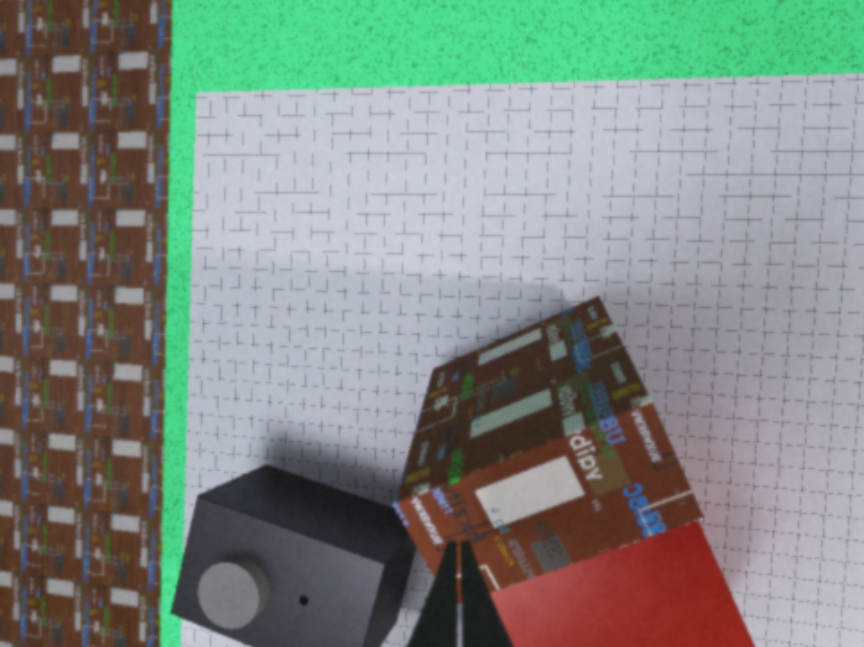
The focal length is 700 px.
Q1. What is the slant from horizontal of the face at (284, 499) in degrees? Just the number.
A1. 90

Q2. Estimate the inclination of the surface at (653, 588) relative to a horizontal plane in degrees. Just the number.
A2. 0

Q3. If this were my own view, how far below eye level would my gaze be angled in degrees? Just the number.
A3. 77

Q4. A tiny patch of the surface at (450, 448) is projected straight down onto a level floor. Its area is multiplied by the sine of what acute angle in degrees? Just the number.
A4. 17

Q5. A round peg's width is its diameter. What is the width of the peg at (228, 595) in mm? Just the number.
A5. 26

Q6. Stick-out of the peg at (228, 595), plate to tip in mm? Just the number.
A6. 8

